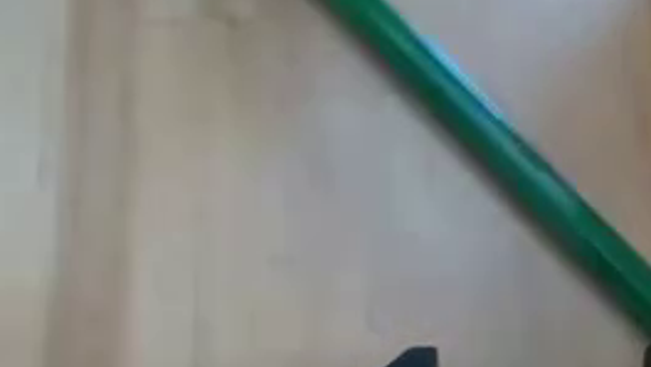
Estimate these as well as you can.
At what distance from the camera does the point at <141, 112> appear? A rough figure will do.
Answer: Around 13 cm.
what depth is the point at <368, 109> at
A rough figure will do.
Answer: Around 13 cm.
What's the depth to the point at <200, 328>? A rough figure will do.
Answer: Around 11 cm.
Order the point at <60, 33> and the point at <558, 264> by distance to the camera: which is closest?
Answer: The point at <558, 264>.
